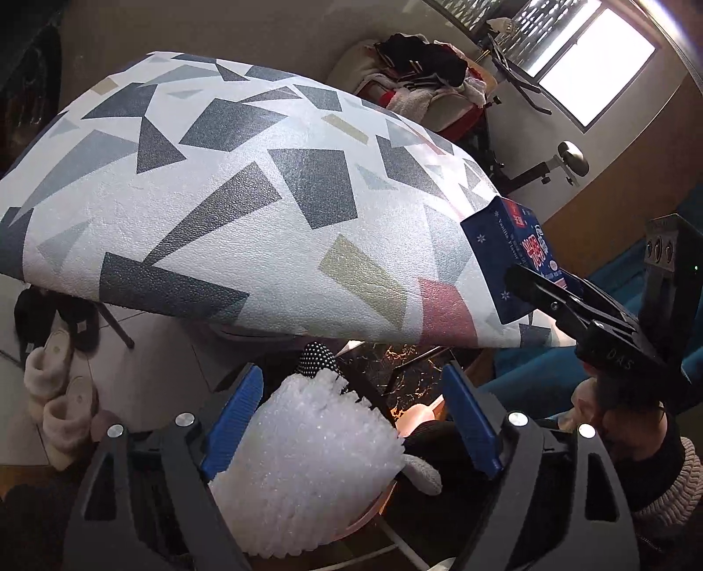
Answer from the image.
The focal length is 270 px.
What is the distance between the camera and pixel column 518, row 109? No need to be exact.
1128 millimetres
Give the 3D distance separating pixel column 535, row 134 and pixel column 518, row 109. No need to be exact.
198 millimetres
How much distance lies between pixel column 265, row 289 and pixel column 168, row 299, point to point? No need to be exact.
71 millimetres
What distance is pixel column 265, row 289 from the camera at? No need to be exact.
187 millimetres
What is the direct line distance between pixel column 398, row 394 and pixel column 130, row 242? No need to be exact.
755 millimetres
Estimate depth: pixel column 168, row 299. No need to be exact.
154 millimetres
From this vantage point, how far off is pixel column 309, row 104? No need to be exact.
385 millimetres
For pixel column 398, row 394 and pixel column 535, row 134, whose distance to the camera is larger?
pixel column 535, row 134
